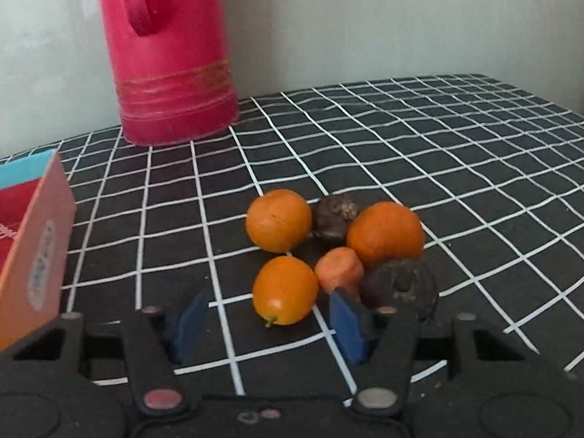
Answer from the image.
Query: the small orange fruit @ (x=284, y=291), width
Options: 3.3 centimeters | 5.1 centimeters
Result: 3.3 centimeters
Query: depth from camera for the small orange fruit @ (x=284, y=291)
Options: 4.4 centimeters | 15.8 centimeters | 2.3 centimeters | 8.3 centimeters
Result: 15.8 centimeters
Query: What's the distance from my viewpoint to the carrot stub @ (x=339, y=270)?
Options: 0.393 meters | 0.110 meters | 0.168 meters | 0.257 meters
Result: 0.168 meters
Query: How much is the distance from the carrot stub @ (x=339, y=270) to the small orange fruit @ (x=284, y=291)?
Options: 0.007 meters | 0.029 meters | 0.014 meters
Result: 0.029 meters
